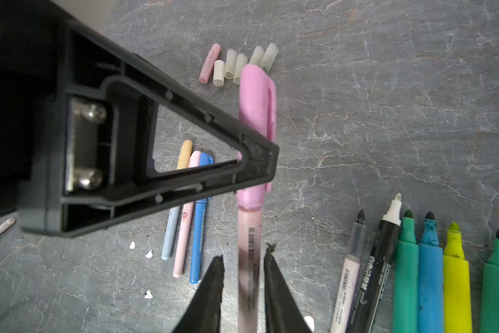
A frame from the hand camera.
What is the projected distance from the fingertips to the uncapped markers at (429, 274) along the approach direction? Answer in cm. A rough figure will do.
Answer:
Something like 3 cm.
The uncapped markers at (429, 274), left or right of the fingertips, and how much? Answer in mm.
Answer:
My estimate is 148 mm right.
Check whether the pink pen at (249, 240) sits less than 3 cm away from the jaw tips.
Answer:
Yes.
